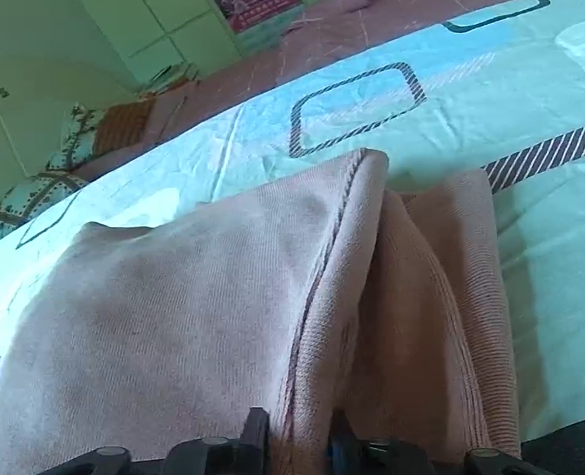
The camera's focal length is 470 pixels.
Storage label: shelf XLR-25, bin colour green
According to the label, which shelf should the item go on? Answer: The item should go on shelf XLR-25.
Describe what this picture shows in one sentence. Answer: A folded piece of dusty pink ribbed fabric is held up over a pale blue patterned sheet, with the gripper's dark tips at the bottom edge and a room in the background.
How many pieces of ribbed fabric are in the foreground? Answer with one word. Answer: One
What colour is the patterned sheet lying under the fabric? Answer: The sheet is pale blue with dark markings.
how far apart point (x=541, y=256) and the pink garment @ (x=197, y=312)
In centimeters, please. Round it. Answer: 14 cm
